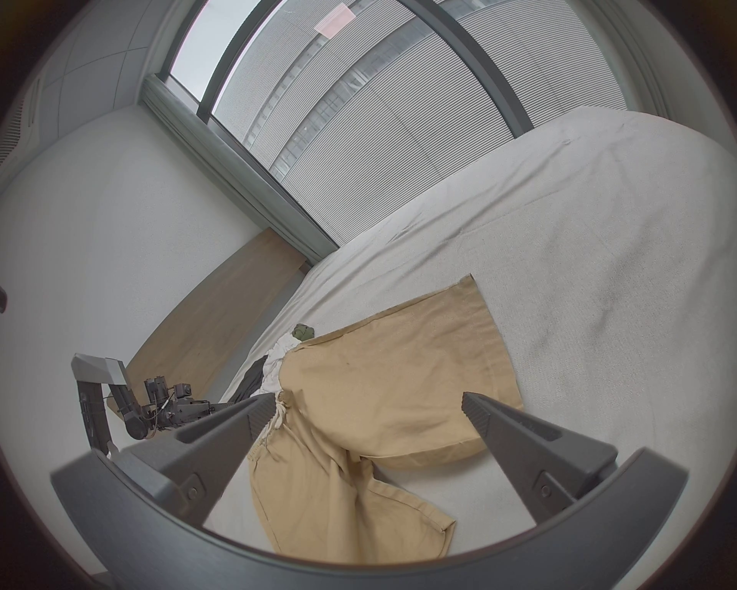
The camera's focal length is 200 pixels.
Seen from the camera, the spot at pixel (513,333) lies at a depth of 185 mm.
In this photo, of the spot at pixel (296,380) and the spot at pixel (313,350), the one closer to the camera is the spot at pixel (296,380).
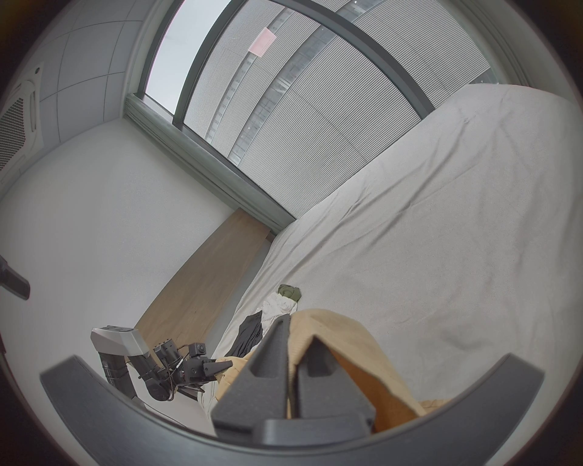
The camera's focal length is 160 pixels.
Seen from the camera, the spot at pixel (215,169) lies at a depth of 1246 mm.
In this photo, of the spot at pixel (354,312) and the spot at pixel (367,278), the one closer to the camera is the spot at pixel (354,312).
